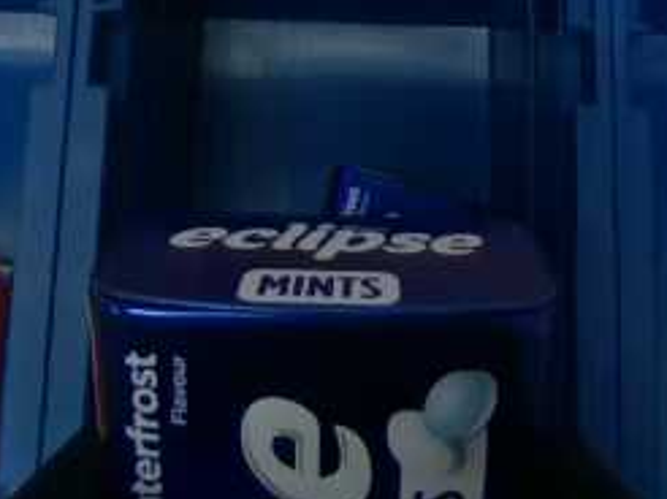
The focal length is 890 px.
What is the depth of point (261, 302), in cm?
7.2
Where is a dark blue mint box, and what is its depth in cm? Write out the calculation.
Position in the image: (321, 351)
Edges: (102, 419), (536, 415)
Apparent size = sqrt((536 - 102)^2 + (419 - 415)^2) = 434 px
Physical size ≈ 3.6 cm
Distance from the camera = focal length * physical size / apparent size = 890 * 3.6 / 434 = 7.4 cm
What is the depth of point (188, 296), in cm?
7.3
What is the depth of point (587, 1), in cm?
17.1
